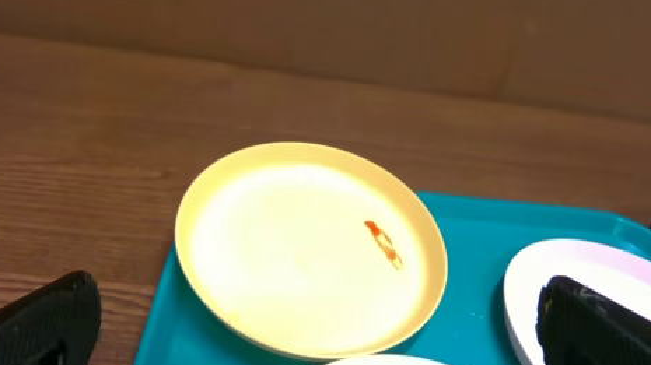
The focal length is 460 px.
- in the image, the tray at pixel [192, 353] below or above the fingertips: Below
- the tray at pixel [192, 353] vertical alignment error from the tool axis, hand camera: Down: 14.5 centimeters
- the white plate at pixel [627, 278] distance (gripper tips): 35.9 centimeters
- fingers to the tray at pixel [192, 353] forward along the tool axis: 10.0 centimeters
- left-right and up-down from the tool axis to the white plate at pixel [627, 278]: Right: 24.0 centimeters, then down: 18.2 centimeters
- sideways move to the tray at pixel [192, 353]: Left: 7.0 centimeters
